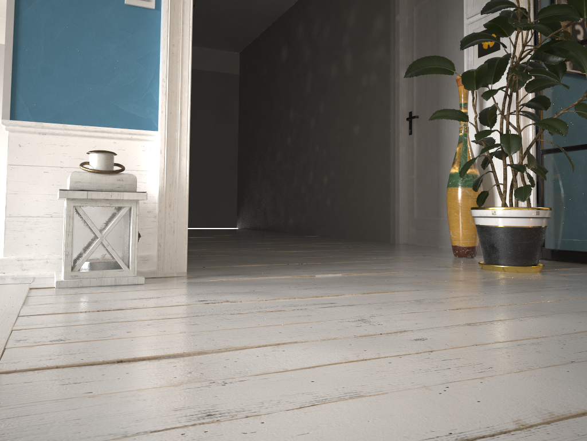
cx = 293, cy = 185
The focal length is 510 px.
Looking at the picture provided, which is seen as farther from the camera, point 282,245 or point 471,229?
point 282,245

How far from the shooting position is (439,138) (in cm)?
418

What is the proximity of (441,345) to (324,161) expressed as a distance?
4.78 metres

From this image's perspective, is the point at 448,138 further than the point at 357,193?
No

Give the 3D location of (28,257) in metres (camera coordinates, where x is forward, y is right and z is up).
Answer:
(1.94, -1.01, -0.27)

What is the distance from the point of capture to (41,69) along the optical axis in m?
2.00

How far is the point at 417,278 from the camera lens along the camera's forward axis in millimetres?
2046

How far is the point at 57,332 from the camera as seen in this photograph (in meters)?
1.06

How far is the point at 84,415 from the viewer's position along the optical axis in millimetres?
634

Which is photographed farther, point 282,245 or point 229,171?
point 229,171

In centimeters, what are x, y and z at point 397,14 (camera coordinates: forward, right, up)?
(463, 95, 157)

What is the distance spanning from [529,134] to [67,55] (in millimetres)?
2543

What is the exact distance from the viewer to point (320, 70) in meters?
5.91

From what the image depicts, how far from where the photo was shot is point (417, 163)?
14.5ft

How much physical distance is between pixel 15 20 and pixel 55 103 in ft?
1.13

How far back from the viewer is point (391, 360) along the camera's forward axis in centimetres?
88

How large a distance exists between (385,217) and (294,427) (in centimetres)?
411

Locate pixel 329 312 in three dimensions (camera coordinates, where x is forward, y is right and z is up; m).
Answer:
(1.32, 0.09, -0.33)

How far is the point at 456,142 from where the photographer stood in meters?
4.00

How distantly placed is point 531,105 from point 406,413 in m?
2.28

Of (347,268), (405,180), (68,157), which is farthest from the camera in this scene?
(405,180)

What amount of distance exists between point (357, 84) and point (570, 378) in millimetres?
4558

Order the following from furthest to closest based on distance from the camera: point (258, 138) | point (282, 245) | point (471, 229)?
1. point (258, 138)
2. point (282, 245)
3. point (471, 229)
